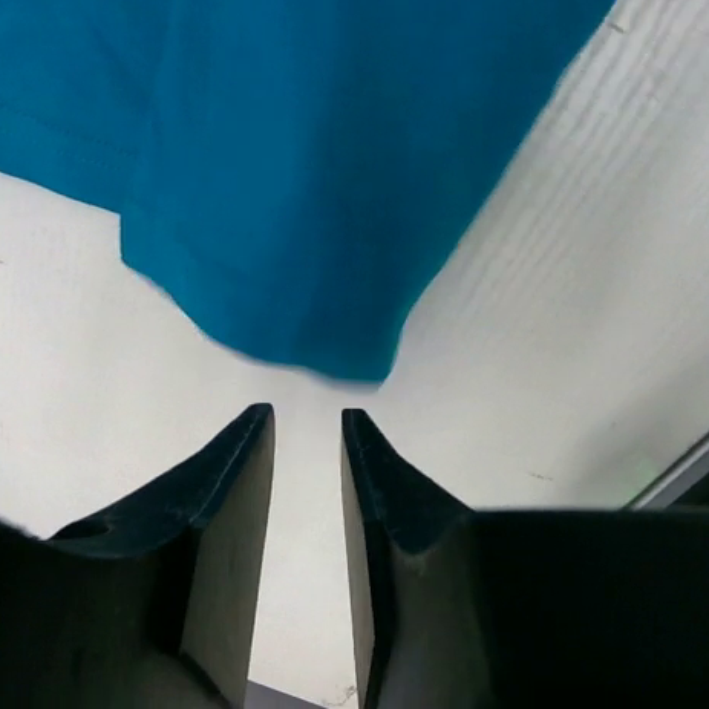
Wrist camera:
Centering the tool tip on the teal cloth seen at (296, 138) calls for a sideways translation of 3mm to the left.
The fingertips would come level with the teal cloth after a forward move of 59mm.
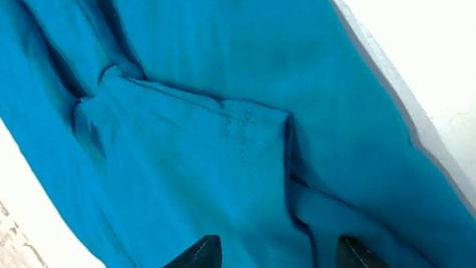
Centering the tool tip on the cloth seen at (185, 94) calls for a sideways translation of 33mm to the left.
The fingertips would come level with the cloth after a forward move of 37mm.
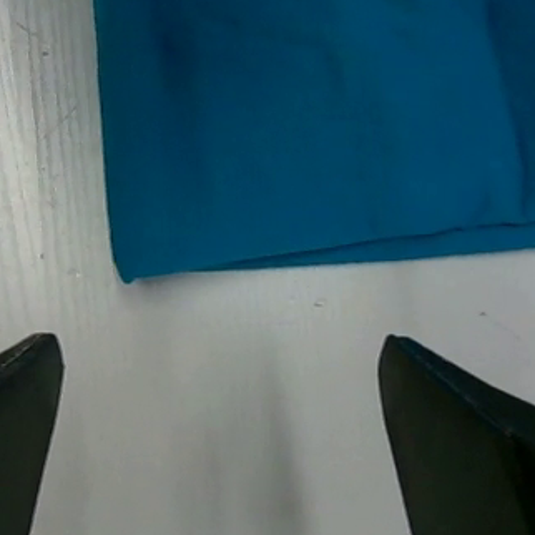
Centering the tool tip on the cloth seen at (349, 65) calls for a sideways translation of 53mm to the right.
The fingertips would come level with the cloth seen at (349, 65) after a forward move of 153mm.
